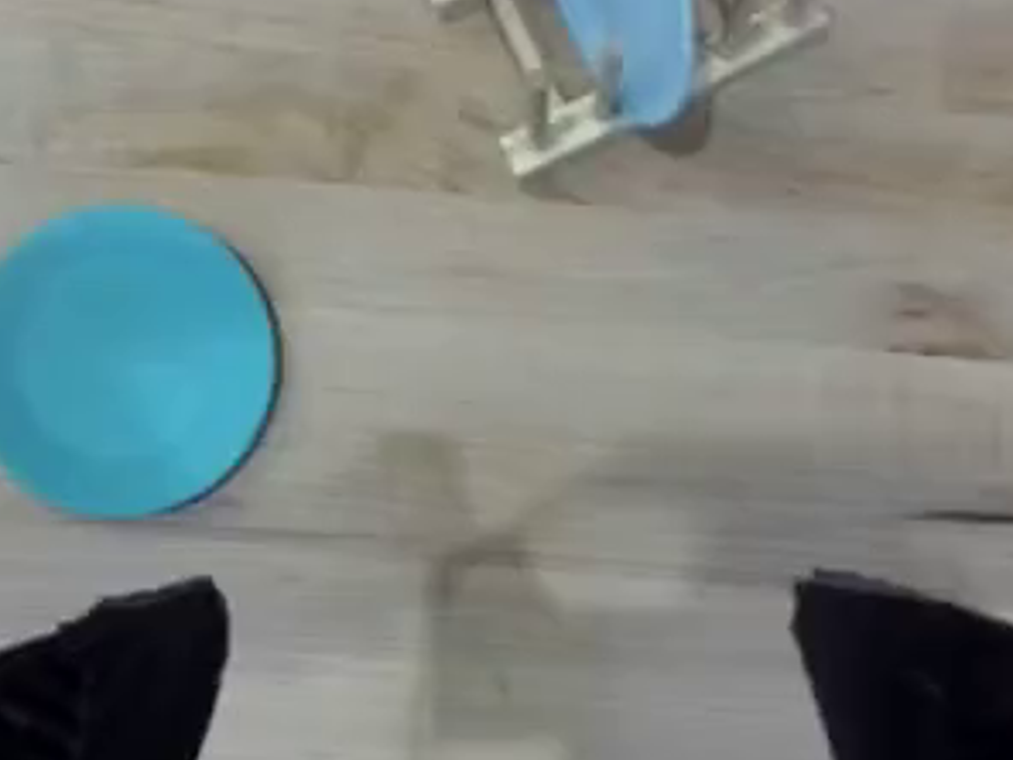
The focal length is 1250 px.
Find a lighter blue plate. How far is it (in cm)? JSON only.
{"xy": [124, 344], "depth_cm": 46.3}
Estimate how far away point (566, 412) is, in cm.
46.4
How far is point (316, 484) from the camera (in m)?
0.465
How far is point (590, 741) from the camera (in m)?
0.462
